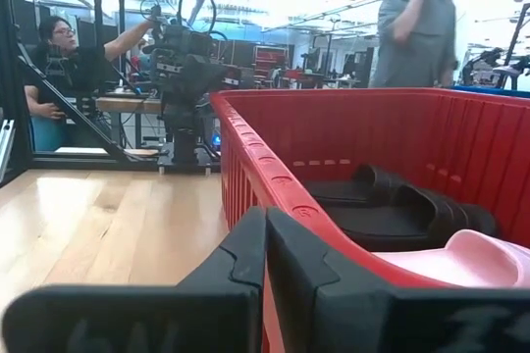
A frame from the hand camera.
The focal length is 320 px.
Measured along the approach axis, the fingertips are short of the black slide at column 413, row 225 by 30.0cm.
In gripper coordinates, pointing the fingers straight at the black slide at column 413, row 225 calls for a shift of 24.4cm right and 16.7cm down.
